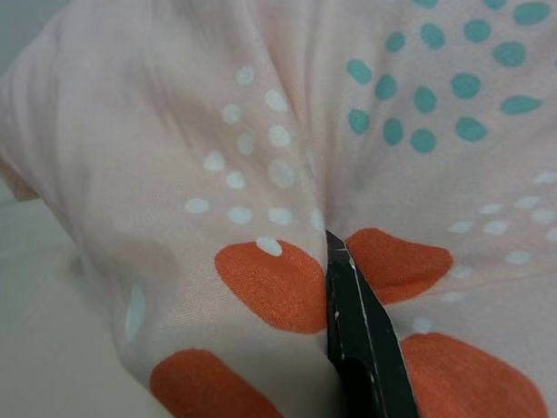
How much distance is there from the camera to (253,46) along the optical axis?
103mm

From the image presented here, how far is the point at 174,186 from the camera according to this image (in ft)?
0.303

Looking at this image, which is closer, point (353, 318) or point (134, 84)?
point (353, 318)

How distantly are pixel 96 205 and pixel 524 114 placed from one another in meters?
0.109

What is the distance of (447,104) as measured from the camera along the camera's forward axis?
9.3cm

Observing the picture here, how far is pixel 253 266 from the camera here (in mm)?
76

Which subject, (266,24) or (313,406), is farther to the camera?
(266,24)

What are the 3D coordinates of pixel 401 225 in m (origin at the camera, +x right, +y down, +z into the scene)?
(0.031, 0.004, 0.095)

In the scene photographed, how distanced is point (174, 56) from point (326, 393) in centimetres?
9.9

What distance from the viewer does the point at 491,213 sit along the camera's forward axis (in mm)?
89

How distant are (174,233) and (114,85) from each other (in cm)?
6.4

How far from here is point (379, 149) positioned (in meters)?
0.098

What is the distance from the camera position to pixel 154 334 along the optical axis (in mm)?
70

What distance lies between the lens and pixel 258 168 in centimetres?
9.3

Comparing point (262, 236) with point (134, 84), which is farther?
point (134, 84)

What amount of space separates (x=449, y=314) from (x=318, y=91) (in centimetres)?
6.5

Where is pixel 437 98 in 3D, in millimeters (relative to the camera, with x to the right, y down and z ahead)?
(41, -28, 94)

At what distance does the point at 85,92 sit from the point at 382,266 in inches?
4.24

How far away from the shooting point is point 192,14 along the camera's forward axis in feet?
0.368

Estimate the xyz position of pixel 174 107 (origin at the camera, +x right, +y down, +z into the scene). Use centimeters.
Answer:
(-3.0, -2.9, 10.5)
